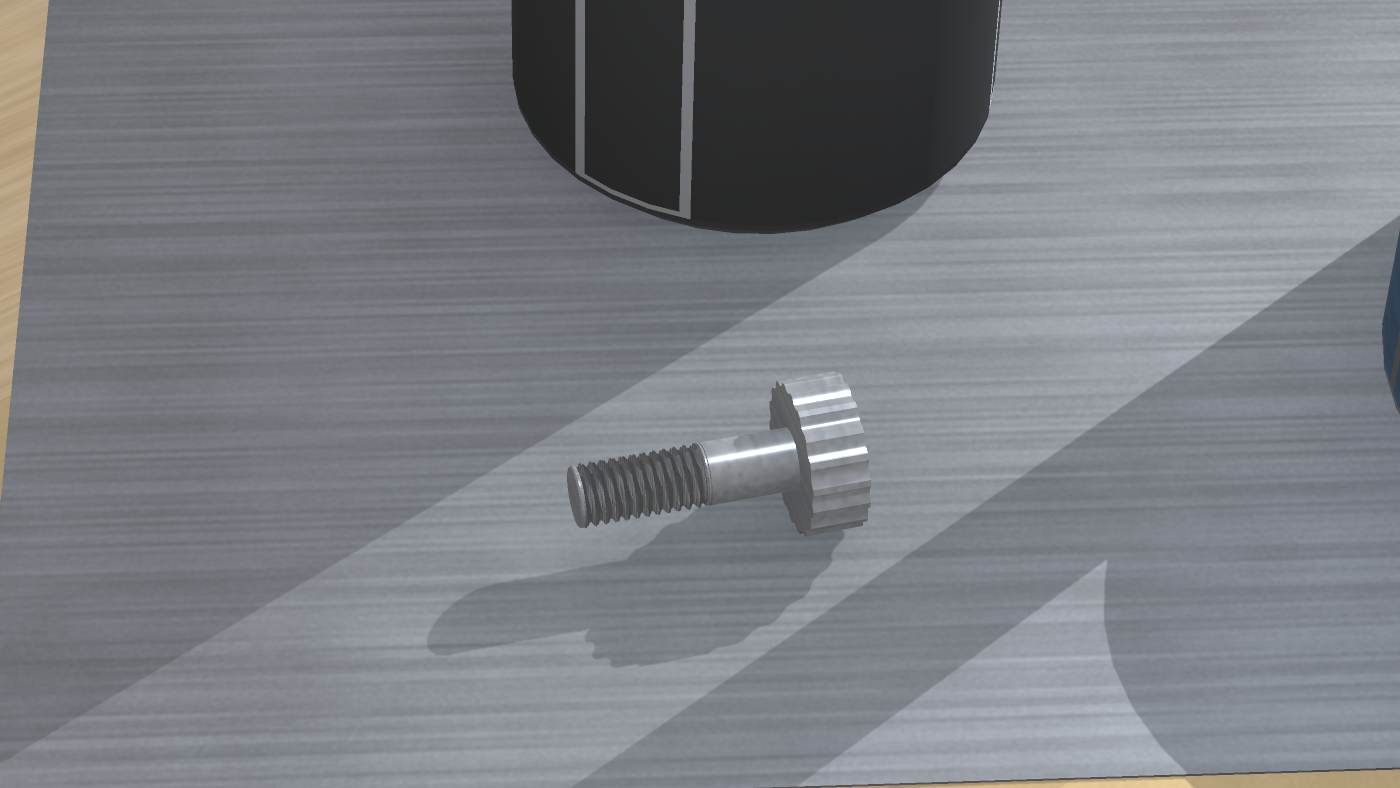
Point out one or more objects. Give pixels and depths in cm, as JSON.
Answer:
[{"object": "bolt", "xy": [748, 466], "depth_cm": 47.9}]

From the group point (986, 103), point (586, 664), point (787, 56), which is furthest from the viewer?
point (986, 103)

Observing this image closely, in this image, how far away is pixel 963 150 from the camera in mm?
534

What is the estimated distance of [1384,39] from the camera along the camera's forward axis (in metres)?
0.562

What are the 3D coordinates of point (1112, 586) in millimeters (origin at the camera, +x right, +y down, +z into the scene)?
(50, 23, 483)

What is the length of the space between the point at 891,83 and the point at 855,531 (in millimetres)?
62

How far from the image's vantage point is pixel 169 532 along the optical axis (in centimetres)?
48.6

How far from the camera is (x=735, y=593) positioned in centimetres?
48.1

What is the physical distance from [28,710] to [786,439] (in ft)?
0.314

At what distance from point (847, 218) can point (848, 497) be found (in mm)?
59

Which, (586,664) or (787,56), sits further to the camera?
(787,56)

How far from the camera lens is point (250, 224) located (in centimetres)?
52.8

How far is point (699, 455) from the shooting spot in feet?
1.573

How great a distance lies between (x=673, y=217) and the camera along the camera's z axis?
52.4cm

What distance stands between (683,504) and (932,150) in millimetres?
72

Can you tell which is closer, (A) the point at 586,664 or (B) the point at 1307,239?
(A) the point at 586,664

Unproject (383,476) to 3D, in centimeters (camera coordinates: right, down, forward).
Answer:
(-3.9, 1.0, 49.4)

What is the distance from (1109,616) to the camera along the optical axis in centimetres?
47.9
